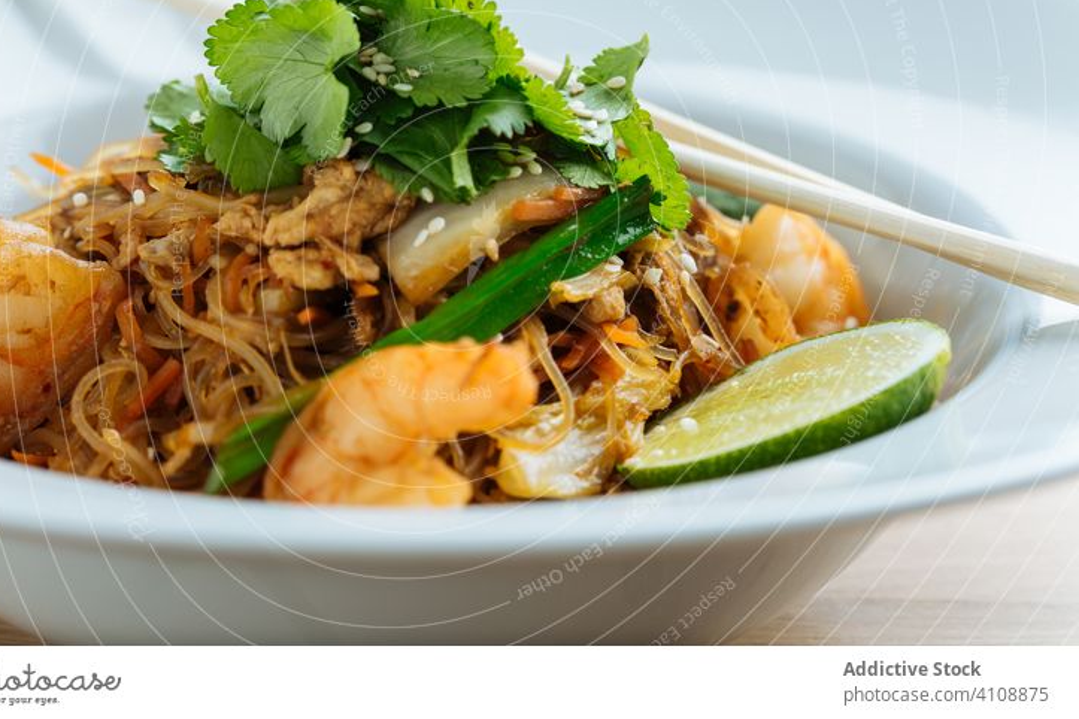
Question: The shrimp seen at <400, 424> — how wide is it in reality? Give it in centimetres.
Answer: 2.3

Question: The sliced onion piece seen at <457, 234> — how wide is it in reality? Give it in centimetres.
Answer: 1.1

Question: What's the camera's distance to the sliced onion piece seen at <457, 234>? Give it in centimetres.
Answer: 29.0

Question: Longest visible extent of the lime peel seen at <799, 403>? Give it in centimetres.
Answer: 5.3

